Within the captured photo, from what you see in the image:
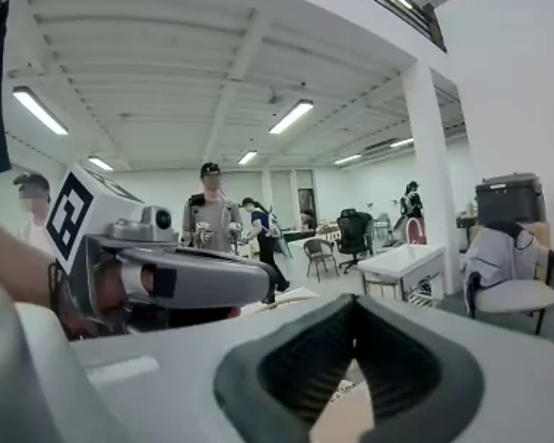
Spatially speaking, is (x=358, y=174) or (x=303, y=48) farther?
(x=358, y=174)

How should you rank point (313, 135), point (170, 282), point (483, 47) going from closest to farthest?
point (170, 282), point (483, 47), point (313, 135)

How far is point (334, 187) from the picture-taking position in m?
5.008

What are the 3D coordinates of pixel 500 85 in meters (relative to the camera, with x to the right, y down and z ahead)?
(2.328, -1.467, 1.275)

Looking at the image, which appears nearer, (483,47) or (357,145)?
(483,47)

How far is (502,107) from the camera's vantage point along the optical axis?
52.67 inches

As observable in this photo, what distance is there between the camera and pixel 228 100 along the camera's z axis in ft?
8.199

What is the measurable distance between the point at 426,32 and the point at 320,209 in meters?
3.979

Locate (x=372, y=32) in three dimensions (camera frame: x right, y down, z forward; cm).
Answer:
(63.7, -148.2, 124.0)

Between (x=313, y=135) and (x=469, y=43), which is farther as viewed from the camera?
(x=313, y=135)

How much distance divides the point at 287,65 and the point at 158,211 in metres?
2.528

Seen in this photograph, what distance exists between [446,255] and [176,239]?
82.31 inches

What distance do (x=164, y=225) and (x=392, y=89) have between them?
3.070 metres

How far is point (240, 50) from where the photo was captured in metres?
1.750

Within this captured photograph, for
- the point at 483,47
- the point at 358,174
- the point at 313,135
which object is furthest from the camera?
the point at 358,174

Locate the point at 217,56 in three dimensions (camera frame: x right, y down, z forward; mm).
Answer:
(-707, -1578, 1924)

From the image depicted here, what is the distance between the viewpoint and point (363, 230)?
154.60 inches

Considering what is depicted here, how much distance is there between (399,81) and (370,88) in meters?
0.490

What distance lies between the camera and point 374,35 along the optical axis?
1.265 m

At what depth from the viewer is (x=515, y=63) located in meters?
1.035

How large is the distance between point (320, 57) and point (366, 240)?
318.6cm

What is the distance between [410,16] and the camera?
67.21 inches

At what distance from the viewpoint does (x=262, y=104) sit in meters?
3.023
